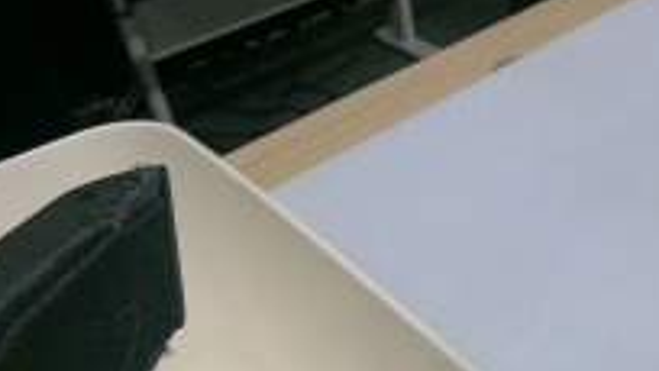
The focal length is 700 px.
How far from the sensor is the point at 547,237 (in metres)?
0.404

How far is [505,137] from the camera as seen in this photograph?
493mm

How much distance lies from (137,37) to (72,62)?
154mm

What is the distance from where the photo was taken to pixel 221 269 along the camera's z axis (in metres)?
0.315

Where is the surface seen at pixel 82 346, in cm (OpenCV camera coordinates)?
(-2.3, 1.5, 7.3)

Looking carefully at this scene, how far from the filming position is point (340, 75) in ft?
6.746

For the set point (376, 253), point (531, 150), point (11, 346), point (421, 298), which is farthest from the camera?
point (531, 150)

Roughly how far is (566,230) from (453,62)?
0.273m

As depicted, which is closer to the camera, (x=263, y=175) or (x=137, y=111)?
(x=263, y=175)

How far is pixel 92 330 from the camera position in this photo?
0.075 meters

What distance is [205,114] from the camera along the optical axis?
2016 mm

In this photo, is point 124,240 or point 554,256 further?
point 554,256

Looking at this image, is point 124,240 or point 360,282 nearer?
point 124,240

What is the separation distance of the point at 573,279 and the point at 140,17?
5.164ft

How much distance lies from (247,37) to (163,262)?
225.5 centimetres

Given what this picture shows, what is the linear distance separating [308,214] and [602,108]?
0.756 feet

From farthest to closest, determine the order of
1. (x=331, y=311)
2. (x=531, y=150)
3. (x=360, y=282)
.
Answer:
(x=531, y=150) → (x=331, y=311) → (x=360, y=282)

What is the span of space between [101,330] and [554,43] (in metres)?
0.570

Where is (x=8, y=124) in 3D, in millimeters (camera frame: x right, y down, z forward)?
(-665, -134, 1621)

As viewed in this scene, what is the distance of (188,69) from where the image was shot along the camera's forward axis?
86.34 inches

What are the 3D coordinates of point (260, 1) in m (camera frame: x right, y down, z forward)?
(-0.176, -0.488, 1.892)

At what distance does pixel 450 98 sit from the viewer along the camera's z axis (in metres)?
0.547

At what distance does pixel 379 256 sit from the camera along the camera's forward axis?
0.422m
